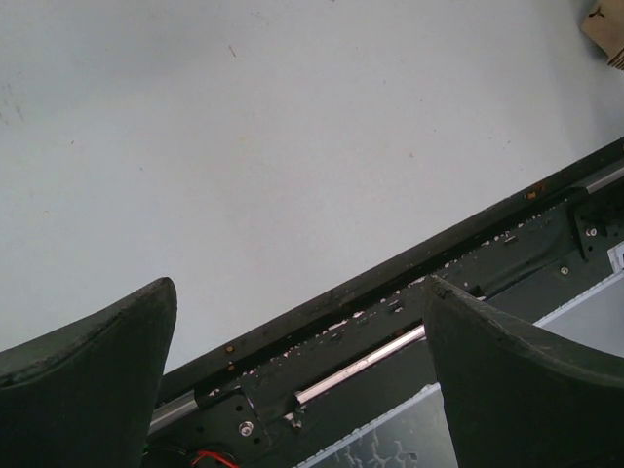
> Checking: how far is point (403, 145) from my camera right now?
420 mm.
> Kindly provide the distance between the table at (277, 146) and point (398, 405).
301 mm.
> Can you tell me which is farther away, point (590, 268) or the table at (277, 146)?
Point (590, 268).
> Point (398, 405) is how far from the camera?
453 mm.
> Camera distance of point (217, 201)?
375 mm.
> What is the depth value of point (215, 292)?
386 mm.
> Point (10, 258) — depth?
333 mm.
